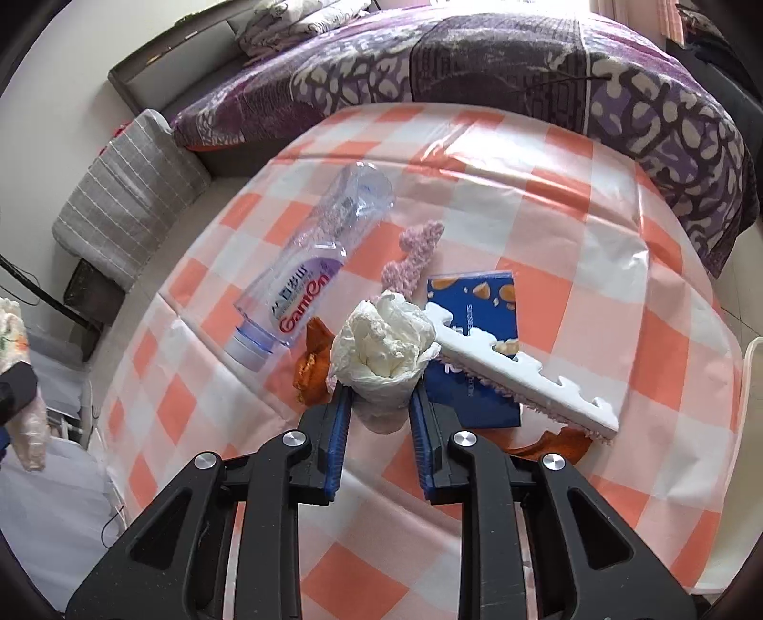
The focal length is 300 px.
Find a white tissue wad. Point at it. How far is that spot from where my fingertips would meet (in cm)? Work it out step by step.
Where the fingertips would meet: pixel (384, 392), depth ≈ 12.9 cm
White tissue wad: pixel (382, 349), depth ≈ 10.3 cm
Forward = object depth - fingertip depth = 10.3 - 12.9 = -2.6 cm
Right of the fingertips ≈ -0.1 cm
Down from the fingertips ≈ -2.3 cm
Straight-line distance = √(forward² + right² + down²) = √((-2.6)² + (-0.1)² + (-2.3)²) = 3.5 cm
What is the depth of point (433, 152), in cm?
26.2
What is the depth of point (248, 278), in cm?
26.9
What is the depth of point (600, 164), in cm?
21.2
